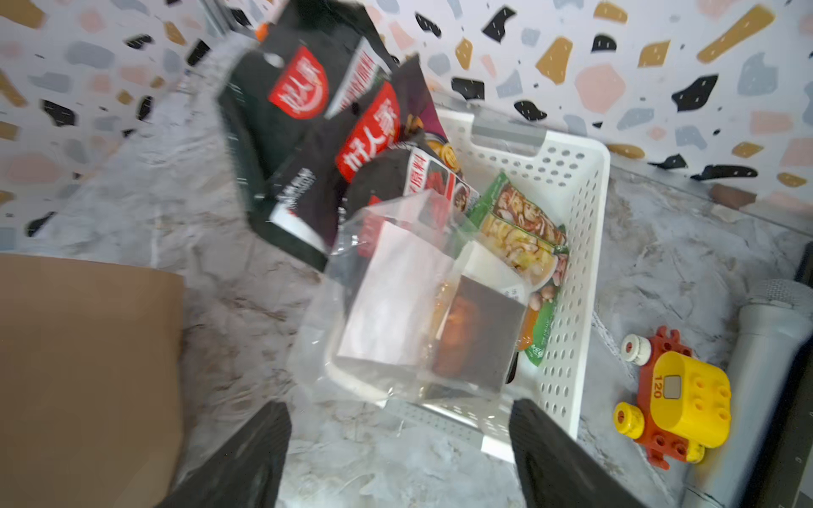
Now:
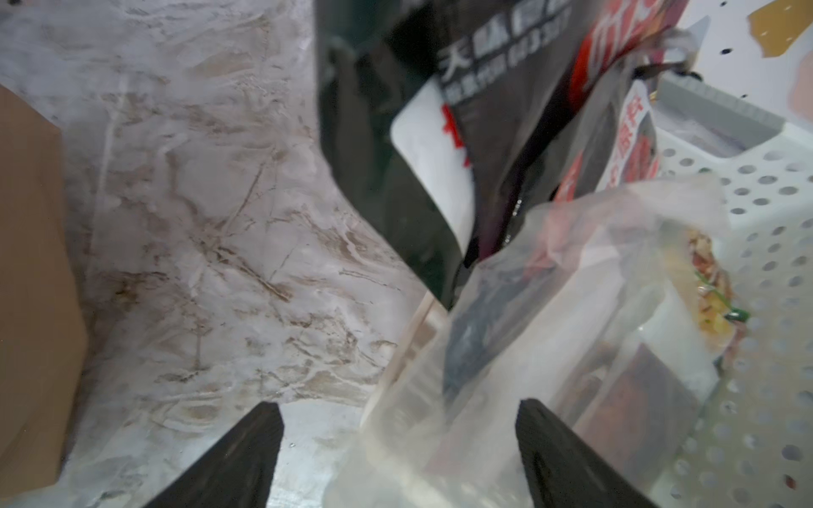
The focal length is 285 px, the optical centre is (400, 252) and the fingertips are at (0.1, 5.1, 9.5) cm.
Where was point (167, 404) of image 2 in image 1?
[219, 406]
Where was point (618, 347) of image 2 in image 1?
[448, 281]
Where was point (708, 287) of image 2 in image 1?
[536, 238]
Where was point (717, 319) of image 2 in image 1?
[543, 256]
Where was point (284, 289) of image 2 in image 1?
[281, 313]
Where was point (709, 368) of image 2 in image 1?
[522, 283]
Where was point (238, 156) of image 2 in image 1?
[238, 236]
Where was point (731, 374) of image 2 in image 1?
[562, 288]
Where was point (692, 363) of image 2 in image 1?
[504, 280]
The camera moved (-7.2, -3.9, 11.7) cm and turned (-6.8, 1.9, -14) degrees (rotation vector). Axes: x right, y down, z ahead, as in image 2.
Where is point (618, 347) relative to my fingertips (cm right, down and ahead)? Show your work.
Same point in image 1: (448, 281)
Lens distortion: small
Without the rotation = (448, 281) rotated by (6.8, -1.9, 14) degrees = (434, 257)
Parallax in x = 434 - 618 = -184 px
Pixels from centre = 434 - 400 = 34 px
Depth = (focal length × move right - pixels from centre × move ahead) / parallax = (285 × (-7.2) - 34 × 11.7) / (-184) = (-2052 - 397.8) / (-184) = -2449.8 / (-184) = 13.3 cm
Right of the camera ≈ 10.2 cm
Down from the camera ≈ 4.1 cm
From the fingertips = (right, down, depth) - fingertips = (10.2, 4.1, 13.3) - (0.1, 5.1, 9.5) = (10.1, -1.0, 3.8) cm
Between the fingers? no
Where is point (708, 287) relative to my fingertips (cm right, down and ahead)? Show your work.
Same point in image 1: (536, 238)
Lens distortion: small
Without the rotation = (536, 238) rotated by (6.8, -1.9, 14) degrees = (529, 237)
Parallax in x = 529 - 708 = -179 px
Pixels from centre = 529 - 400 = 129 px
Depth = (focal length × move right - pixels from centre × move ahead) / parallax = (285 × (-7.2) - 129 × 11.7) / (-179) = (-2052 - 1509.3) / (-179) = -3561.3 / (-179) = 19.9 cm
Right of the camera ≈ 21.6 cm
Down from the camera ≈ 2.3 cm
From the fingertips = (right, down, depth) - fingertips = (21.6, 2.3, 19.9) - (0.1, 5.1, 9.5) = (21.5, -2.8, 10.4) cm
Between the fingers? no
